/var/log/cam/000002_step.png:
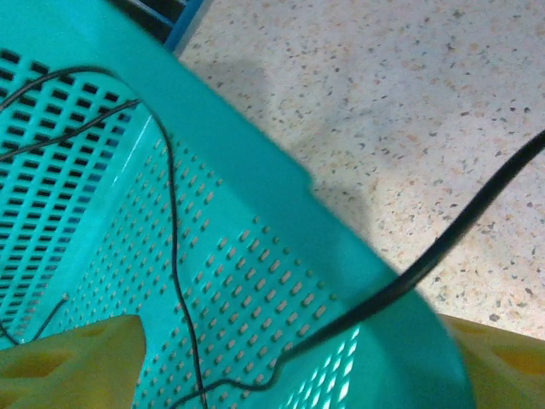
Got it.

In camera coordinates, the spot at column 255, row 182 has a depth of 3.1 inches.
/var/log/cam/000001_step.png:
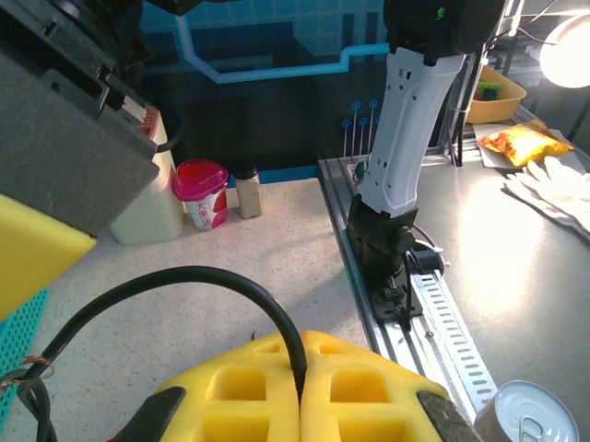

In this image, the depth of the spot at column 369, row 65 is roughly 27.0 inches.
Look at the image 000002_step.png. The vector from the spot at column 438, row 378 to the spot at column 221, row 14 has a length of 9.1 inches.
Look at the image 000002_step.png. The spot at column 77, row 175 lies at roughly 9.6 inches from the camera.
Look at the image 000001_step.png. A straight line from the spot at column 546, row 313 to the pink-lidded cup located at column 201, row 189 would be 22.1 inches long.
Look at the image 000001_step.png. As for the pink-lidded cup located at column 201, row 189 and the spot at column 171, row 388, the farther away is the pink-lidded cup located at column 201, row 189.
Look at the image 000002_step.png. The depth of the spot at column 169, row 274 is 9.2 inches.
